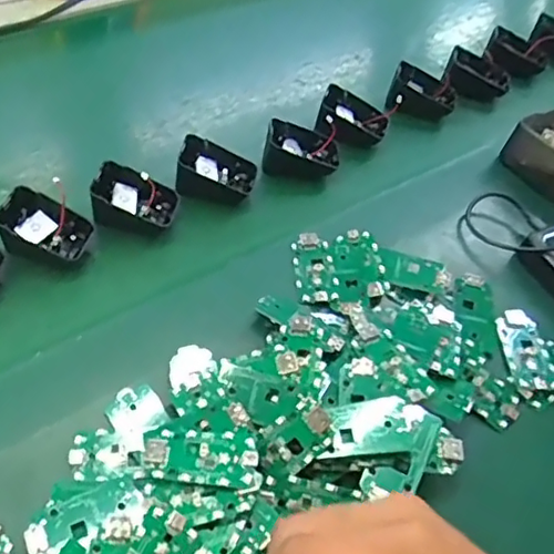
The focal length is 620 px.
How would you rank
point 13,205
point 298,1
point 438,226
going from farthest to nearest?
point 298,1
point 438,226
point 13,205

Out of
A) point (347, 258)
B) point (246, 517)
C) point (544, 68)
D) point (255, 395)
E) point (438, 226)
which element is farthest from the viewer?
point (544, 68)

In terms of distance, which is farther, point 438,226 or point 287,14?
point 287,14

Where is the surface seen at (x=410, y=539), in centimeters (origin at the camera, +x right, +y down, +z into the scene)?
(4.5, 9.1, 23.5)

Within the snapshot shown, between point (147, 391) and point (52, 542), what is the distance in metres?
0.101

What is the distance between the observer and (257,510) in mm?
360

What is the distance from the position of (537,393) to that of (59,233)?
1.186 ft

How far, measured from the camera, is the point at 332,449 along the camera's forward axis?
0.382 meters

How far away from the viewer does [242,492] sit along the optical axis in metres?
0.355

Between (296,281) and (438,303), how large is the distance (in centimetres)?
10.6

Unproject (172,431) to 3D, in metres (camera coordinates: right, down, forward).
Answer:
(-0.064, 0.092, 0.377)

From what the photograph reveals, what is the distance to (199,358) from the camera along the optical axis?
16.09 inches

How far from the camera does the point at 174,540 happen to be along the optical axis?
13.26 inches

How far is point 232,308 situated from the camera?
1.487 feet

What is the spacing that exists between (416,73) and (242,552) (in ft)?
1.649

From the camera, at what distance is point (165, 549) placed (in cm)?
33.3

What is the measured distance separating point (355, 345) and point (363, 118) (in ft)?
0.877

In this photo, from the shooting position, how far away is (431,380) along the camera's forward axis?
16.66 inches

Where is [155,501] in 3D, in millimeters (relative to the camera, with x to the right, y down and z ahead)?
(-68, 123, 348)

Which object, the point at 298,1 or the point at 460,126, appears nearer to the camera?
the point at 460,126

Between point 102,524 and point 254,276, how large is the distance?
21.0cm

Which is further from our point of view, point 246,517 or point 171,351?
point 171,351

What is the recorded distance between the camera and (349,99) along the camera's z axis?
1.989 ft
